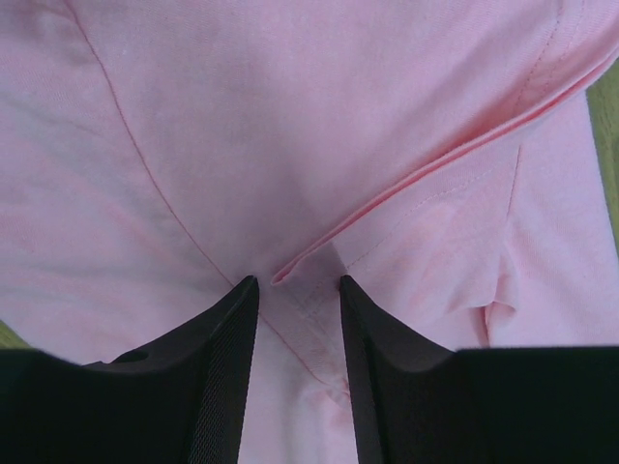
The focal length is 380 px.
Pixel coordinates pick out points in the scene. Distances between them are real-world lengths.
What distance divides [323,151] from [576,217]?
11.1 centimetres

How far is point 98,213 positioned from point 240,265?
5.2cm

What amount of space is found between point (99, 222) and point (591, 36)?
17.9 cm

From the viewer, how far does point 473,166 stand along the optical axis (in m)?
0.142

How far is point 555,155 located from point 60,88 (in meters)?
0.175

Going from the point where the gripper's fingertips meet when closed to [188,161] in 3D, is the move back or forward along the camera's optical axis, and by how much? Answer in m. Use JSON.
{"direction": "back", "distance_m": 0.020}

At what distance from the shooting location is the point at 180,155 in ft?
0.418

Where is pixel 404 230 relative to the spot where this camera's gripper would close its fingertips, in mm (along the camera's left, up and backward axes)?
(-42, 21, -1)

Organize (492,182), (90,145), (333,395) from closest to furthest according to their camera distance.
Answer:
1. (90,145)
2. (492,182)
3. (333,395)

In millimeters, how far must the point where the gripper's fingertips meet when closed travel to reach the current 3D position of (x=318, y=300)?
12

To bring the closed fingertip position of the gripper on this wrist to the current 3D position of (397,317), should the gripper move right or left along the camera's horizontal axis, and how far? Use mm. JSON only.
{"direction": "right", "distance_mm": 42}

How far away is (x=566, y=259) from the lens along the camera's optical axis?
0.165m

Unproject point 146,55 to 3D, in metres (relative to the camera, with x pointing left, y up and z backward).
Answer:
(0.050, 0.054, -0.115)

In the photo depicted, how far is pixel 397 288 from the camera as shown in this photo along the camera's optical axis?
15.8 cm

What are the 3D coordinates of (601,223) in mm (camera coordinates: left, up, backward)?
(-124, 5, -162)

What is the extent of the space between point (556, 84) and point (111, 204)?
160 millimetres

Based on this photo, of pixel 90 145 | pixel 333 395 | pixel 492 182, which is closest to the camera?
pixel 90 145

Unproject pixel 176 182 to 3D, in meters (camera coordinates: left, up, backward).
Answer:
(0.046, 0.018, -0.130)

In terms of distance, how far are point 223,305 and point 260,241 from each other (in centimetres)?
3.8

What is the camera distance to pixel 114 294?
14.3 cm

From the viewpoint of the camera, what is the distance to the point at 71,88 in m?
0.115

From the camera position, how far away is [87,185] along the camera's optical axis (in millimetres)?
125

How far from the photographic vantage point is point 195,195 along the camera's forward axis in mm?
134

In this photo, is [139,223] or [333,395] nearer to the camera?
[139,223]

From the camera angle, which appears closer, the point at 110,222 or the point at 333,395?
the point at 110,222

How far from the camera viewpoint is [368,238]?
14.7cm

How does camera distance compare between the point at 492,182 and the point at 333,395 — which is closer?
the point at 492,182
